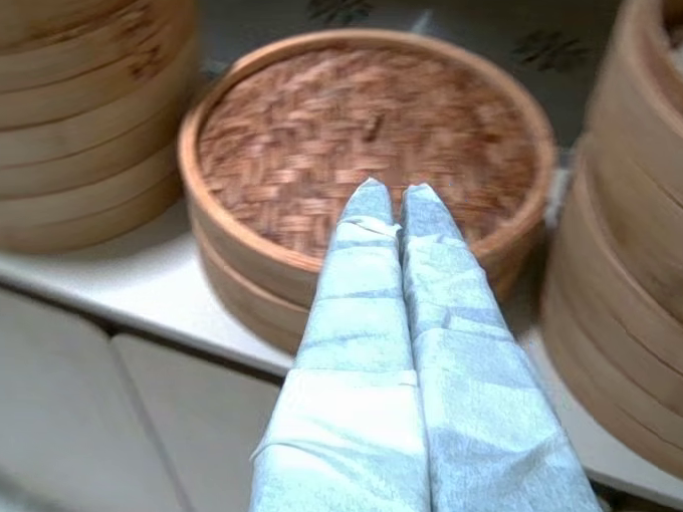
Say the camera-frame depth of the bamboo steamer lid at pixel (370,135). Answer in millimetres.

481

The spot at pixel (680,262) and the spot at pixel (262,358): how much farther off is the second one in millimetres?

159

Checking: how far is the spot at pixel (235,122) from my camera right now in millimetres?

501

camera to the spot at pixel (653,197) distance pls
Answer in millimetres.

328

